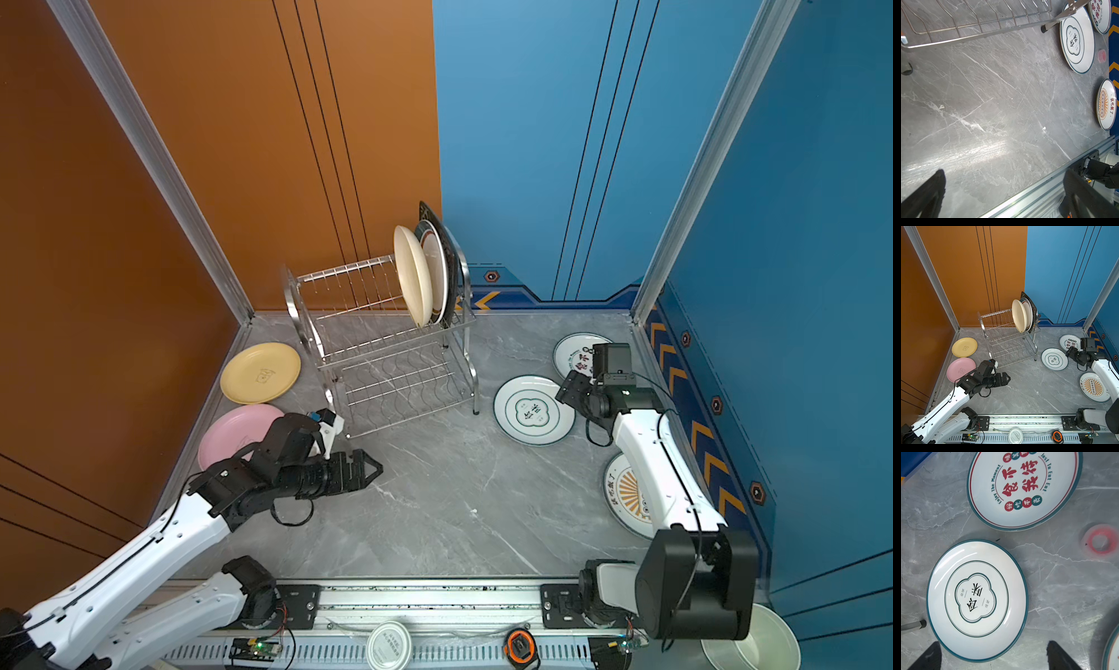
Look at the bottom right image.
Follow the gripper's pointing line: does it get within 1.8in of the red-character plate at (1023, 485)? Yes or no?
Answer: No
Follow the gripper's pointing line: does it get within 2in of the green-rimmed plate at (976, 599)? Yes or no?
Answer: No
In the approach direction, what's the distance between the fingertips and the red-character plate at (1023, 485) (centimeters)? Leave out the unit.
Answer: 23.1
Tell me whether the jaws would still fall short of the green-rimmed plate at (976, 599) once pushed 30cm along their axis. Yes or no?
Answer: No
